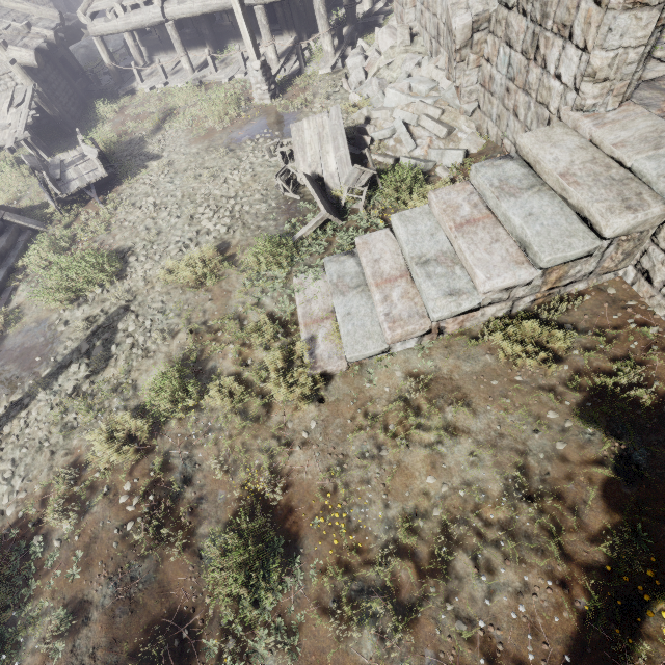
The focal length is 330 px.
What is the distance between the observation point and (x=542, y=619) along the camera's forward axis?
3.62m

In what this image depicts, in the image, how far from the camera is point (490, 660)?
3.62 metres

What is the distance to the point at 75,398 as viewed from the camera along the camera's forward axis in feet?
21.4

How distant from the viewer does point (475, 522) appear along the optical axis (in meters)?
4.23

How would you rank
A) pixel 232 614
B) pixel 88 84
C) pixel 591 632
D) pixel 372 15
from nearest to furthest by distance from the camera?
1. pixel 591 632
2. pixel 232 614
3. pixel 372 15
4. pixel 88 84

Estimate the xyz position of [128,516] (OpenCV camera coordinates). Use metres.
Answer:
(-3.21, 2.90, 5.23)

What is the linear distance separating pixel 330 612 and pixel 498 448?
3062mm

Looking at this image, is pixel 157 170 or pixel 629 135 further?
pixel 157 170

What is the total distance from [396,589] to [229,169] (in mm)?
10808

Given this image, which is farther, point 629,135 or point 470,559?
point 629,135

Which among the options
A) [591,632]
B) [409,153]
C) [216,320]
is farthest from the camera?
[409,153]

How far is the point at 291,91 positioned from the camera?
12398mm

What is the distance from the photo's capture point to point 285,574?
471cm

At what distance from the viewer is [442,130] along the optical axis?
797cm

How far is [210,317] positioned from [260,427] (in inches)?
105

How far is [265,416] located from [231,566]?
7.33ft

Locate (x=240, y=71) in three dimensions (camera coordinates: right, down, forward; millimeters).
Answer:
(-3829, -10880, 13844)

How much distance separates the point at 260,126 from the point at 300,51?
398 centimetres

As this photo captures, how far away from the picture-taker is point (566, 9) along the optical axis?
4.80m

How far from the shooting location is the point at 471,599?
154 inches

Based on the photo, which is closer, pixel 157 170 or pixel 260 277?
pixel 260 277

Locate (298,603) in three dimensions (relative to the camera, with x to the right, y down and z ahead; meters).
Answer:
(-0.45, 3.64, 4.47)

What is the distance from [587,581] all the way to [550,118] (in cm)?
676
